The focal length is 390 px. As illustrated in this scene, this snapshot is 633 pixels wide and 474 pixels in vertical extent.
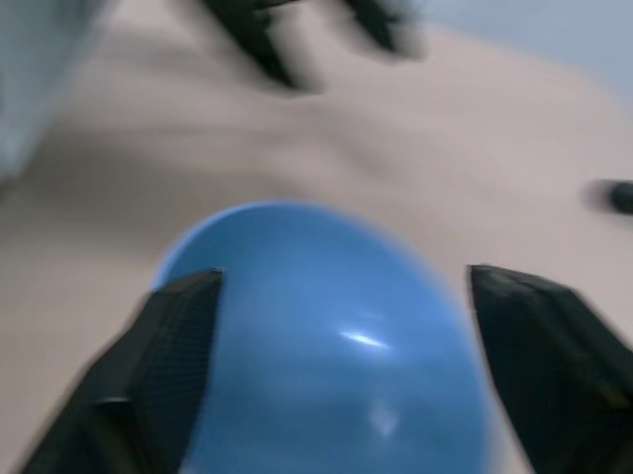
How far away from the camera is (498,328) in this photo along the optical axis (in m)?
0.079

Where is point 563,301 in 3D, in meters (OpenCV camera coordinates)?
(0.046, 0.012, 0.071)

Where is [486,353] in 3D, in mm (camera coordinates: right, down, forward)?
(40, 26, 88)

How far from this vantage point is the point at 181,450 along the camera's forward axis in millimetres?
71

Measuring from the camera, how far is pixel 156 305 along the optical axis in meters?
0.074

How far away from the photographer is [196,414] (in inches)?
3.15

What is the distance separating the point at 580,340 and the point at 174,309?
0.232 ft

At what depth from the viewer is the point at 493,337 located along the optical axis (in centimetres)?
8.2

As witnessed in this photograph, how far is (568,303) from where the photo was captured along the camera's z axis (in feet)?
0.231

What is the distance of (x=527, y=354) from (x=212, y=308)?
66 mm

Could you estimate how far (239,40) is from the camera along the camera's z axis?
14.6 cm

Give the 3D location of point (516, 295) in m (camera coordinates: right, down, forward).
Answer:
(0.039, 0.011, 0.075)

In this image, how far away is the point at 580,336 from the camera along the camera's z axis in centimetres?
6.5

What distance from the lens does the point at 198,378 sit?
8.0 centimetres

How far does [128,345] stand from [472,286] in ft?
0.260
